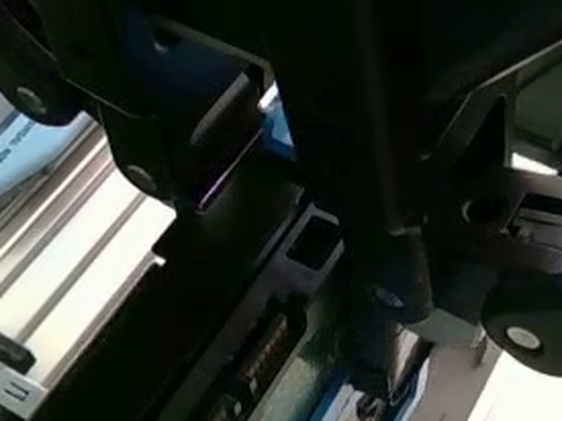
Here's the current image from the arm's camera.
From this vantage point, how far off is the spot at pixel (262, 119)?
132 millimetres.

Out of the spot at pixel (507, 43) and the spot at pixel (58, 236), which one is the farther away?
The spot at pixel (58, 236).

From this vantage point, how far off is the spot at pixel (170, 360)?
121 millimetres.

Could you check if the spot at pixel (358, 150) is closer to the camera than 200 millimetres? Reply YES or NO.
YES.

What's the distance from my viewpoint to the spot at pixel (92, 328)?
595 millimetres.

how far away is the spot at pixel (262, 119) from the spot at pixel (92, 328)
491 millimetres.

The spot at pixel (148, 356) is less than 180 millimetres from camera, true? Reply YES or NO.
YES.

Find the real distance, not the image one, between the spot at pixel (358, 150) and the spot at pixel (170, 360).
50 millimetres.

